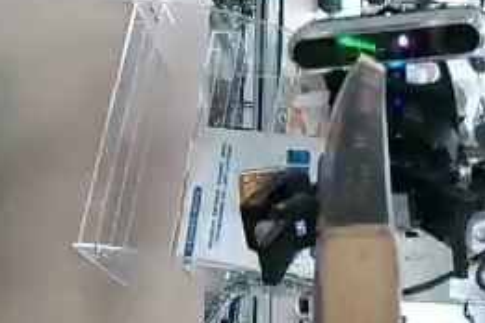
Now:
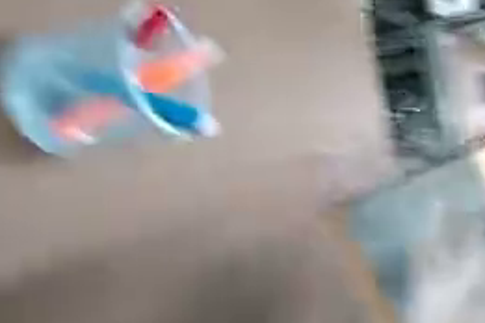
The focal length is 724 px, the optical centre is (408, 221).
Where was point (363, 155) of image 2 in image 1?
[179, 14]
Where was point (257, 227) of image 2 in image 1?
[49, 60]
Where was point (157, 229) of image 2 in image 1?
out of view
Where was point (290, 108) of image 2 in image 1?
out of view
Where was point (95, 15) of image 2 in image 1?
out of view
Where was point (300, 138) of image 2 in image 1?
out of view
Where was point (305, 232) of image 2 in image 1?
[103, 84]
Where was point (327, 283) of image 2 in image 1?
[119, 146]
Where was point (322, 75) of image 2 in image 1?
out of view
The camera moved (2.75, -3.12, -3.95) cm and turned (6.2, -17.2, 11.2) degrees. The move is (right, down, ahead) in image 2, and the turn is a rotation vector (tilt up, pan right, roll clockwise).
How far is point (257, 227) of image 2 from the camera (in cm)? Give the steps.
In image 1: (49, 60)
Lens distortion: small
Corrected for the turn = (49, 60) rotated by (-6.2, 17.2, -11.2) degrees = (279, 197)
Disparity in y = 197 - 227 = -30 px
Pixels from centre = 197 - 221 = -24 px
Depth = (focal length * move down - pixels from centre * move ahead) / disparity = (724 * (-3.12) - (-24) * (-3.95)) / (-30) = (-2258.88 - 94.8) / (-30) = -2353.68 / (-30) = 78.5 cm
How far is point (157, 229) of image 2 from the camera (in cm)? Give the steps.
In image 1: out of view, so can't triangulate
Depth by eye ~ 61.0 cm
